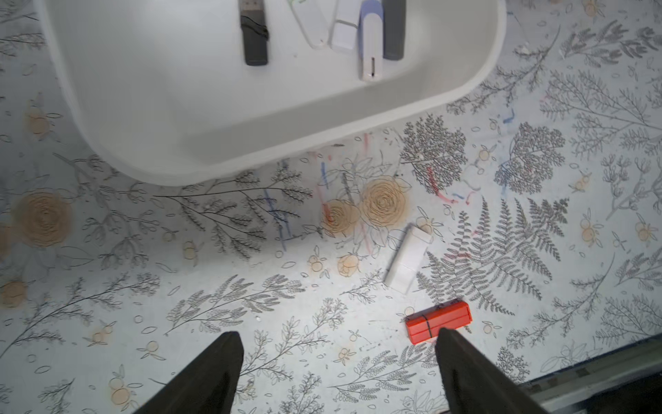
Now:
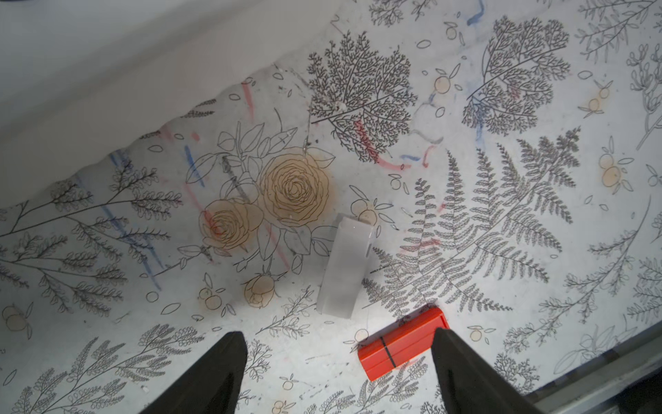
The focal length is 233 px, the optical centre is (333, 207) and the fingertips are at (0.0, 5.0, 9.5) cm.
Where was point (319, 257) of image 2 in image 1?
[390, 250]
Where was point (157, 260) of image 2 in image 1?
[288, 230]
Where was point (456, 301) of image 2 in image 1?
[477, 300]
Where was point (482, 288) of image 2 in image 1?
[495, 295]
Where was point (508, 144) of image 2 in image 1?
[521, 199]
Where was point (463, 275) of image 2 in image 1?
[483, 283]
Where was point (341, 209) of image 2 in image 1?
[410, 221]
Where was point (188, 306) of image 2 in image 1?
[300, 265]
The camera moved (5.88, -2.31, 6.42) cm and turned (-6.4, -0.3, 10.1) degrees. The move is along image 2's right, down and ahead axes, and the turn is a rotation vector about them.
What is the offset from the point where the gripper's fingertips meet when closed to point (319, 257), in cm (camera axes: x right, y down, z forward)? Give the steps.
In image 1: (390, 250)
Lens distortion: small
Corrected for the turn = (390, 250) rotated by (6.4, 0.3, -10.1) degrees = (395, 213)
Parallax in x = 395 − 319 = 76 px
Pixels from centre = 395 − 333 = 62 px
Depth = (focal length × move right − pixels from centre × move ahead) ÷ parallax = (233 × 5.88 − 62 × 6.42) ÷ 76 = (1370.04 − 398.04) ÷ 76 = 972 ÷ 76 = 12.8 cm
Right of the camera = (x − centre x) × depth ÷ focal length = (319 − 333) × 12.8 ÷ 233 = -0.8 cm
Down from the camera = (y − centre y) × depth ÷ focal length = (257 − 207) × 12.8 ÷ 233 = 2.7 cm
Offset = (right, down, depth) − fingertips = (-0.8, 2.7, 12.8) − (0.0, 5.0, 9.5) = (-0.8, -2.3, 3.3) cm
Is that point where the fingertips would close? no
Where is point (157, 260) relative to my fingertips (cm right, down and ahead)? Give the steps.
In image 1: (288, 230)
Lens distortion: small
Corrected for the turn = (288, 230) rotated by (6.4, 0.3, -10.1) degrees = (292, 211)
Parallax in x = 292 − 157 = 135 px
Pixels from centre = 292 − 333 = -41 px
Depth = (focal length × move right − pixels from centre × move ahead) ÷ parallax = (233 × 5.88 − (-41) × 6.42) ÷ 135 = (1370.04 − (-263.22)) ÷ 135 = 1633.26 ÷ 135 = 12.1 cm
Right of the camera ≈ -9.2 cm
Down from the camera ≈ 2.6 cm
Offset = (right, down, depth) − fingertips = (-9.2, 2.6, 12.1) − (0.0, 5.0, 9.5) = (-9.2, -2.4, 2.6) cm
Is that point where the fingertips would close? no
